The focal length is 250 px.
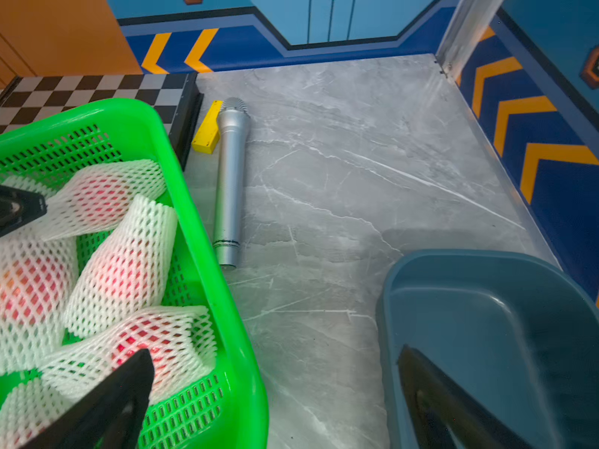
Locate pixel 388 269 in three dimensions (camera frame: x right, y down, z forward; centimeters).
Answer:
(9.7, 4.7, 29.3)

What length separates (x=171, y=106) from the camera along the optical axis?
35.2 centimetres

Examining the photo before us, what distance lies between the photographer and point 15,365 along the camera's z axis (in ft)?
0.65

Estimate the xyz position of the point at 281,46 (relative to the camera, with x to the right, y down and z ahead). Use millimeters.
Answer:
(-35, -307, 459)

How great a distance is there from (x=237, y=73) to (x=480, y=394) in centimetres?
52.4

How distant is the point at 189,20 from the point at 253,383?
505 millimetres

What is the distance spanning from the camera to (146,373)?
88 millimetres

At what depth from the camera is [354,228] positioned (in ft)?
1.03

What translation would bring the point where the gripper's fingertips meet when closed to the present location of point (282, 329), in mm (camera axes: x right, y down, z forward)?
(-10, 51, 165)

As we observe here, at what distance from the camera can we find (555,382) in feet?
0.79

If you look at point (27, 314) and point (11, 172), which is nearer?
point (27, 314)

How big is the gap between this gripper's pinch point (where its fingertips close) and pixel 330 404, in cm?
17.8

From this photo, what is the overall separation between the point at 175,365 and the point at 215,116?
31.9 centimetres

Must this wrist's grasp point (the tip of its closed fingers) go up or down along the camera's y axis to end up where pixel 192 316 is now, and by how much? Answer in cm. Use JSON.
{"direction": "down", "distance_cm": 2.5}

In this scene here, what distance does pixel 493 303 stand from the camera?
27.6 centimetres

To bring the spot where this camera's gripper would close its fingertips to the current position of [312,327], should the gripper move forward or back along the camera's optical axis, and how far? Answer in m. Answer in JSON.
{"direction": "forward", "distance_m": 0.167}

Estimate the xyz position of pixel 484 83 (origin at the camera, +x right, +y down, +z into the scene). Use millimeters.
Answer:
(309, -223, 451)

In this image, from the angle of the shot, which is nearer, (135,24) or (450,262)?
(450,262)

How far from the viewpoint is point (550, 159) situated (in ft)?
1.18

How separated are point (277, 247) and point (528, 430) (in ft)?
0.87

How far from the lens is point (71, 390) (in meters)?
0.19

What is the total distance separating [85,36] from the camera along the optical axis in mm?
395

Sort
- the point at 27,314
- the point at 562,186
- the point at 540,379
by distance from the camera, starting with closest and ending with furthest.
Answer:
1. the point at 27,314
2. the point at 540,379
3. the point at 562,186

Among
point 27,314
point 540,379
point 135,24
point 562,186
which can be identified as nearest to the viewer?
point 27,314

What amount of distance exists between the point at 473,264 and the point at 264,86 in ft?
1.27

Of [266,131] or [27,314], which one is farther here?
[266,131]

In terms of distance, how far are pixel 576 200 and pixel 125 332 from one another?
503 millimetres
